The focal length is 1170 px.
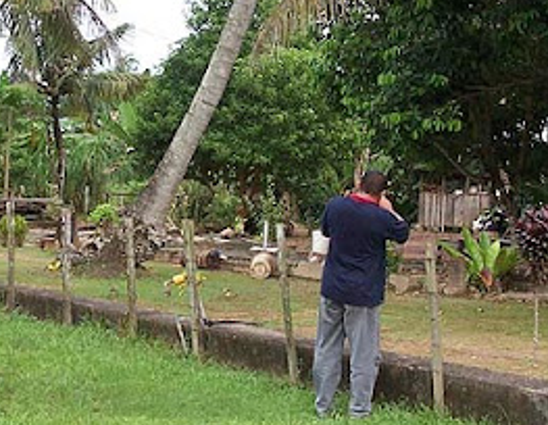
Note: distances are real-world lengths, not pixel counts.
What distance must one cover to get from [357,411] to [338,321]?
63 cm

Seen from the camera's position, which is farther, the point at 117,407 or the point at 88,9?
the point at 88,9

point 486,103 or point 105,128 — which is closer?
point 486,103

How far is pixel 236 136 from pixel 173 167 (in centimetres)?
1212

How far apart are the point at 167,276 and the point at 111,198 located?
1420 cm

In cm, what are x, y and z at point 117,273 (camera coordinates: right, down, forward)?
(-221, 87, 1644)

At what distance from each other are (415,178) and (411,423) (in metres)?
11.2

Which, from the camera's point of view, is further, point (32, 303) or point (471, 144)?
point (471, 144)

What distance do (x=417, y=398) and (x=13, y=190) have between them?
26.1m

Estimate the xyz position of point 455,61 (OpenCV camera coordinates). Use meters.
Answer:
(2.25, -1.88, 14.84)

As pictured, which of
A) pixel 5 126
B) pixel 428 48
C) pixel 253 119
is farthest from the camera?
pixel 5 126

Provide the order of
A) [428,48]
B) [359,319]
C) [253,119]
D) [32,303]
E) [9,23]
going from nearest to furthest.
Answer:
[359,319], [32,303], [428,48], [9,23], [253,119]

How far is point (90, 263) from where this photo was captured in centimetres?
1673

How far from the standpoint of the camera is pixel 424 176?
1825cm

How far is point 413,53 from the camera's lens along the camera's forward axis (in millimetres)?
14856

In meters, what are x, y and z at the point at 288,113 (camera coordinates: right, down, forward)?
(0.32, -2.24, 26.69)

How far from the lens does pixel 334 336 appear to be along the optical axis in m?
7.77

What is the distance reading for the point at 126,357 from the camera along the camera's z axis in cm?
962

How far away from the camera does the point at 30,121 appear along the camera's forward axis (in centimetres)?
3311

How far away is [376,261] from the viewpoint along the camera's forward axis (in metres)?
7.67

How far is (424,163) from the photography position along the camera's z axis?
641 inches

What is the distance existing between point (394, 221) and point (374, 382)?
3.43ft

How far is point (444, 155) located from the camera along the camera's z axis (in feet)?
52.3
